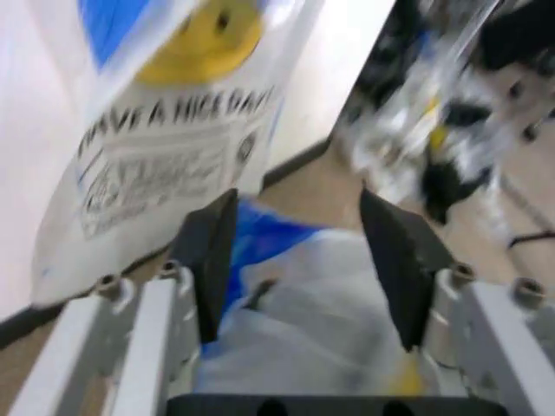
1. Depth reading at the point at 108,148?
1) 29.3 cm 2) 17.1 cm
1)
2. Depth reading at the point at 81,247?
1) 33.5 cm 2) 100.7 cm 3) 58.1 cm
1)
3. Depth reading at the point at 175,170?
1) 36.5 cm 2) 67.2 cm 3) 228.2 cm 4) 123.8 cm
1)
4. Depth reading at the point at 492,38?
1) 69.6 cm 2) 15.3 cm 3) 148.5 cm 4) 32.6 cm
3)
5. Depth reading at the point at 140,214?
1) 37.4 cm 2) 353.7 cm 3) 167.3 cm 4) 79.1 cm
1)
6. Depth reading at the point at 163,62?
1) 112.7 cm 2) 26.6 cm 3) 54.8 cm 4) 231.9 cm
2)
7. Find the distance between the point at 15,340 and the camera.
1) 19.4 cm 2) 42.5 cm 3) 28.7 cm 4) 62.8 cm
2)
